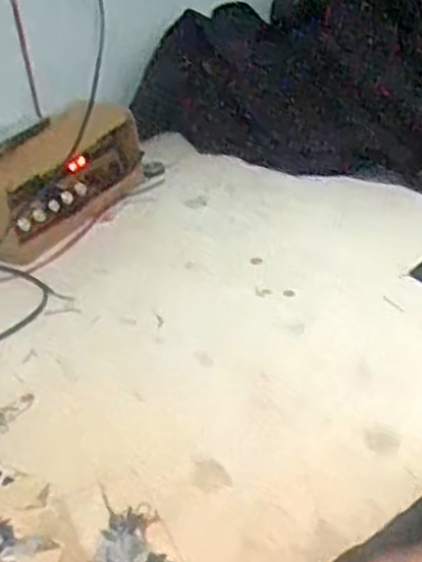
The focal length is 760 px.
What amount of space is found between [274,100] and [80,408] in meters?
0.45

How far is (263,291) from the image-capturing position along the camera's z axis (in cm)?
60.7

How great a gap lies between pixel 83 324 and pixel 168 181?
23.2 centimetres

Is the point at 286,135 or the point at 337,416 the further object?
the point at 286,135

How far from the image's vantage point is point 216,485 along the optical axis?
44.7 cm

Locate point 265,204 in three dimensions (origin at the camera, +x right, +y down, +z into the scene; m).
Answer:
(0.052, -0.073, 0.727)

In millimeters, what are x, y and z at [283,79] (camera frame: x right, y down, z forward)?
(79, -218, 831)

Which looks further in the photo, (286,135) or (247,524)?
(286,135)

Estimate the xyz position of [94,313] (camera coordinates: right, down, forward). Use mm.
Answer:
(-91, 26, 611)

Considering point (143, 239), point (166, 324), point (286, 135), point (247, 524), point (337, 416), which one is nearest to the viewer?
point (247, 524)

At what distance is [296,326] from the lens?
0.56m

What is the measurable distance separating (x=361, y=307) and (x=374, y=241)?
0.328ft

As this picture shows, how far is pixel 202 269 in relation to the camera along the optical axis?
642 millimetres

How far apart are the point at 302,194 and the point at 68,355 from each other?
0.29 meters

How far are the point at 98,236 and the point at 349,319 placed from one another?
0.26m

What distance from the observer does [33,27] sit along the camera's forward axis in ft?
2.39

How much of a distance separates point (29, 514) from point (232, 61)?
1.870ft

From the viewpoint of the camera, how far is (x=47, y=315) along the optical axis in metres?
0.62

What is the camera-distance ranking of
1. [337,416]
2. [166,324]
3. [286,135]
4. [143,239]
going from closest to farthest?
[337,416]
[166,324]
[143,239]
[286,135]

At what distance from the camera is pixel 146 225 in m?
0.72

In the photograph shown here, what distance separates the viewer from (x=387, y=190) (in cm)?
72.4

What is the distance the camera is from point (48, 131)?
2.265 feet

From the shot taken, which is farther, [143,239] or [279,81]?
[279,81]
